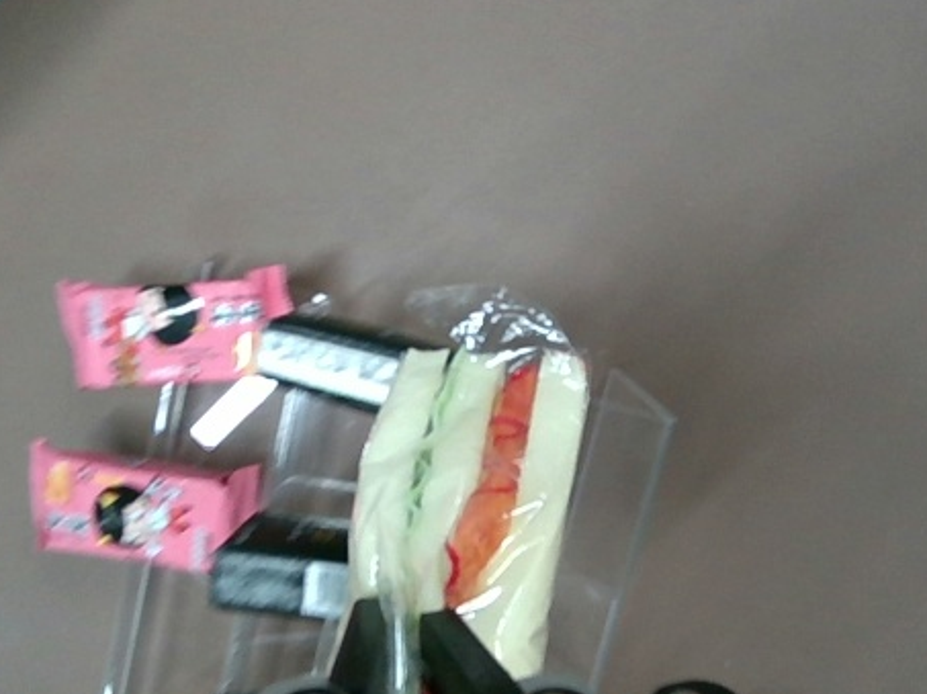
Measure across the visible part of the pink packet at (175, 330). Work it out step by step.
Actual size ≈ 4.7 cm
Edge pixels: (173, 286), (179, 382)
Size in pixels = √((179 - 173)² + (382 - 286)²) = 96 px
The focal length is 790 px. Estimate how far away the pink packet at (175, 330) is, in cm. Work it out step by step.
Distance from the camera = focal length · actual size / size in pixels = 790 · 4.7 / 96 = 38.7 cm
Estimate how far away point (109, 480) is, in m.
0.40
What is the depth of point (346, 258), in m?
0.44
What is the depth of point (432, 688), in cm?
13.7
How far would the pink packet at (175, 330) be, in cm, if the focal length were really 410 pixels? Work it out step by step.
Distance from the camera = focal length · actual size / size in pixels = 410 · 4.7 / 96 = 20.1 cm
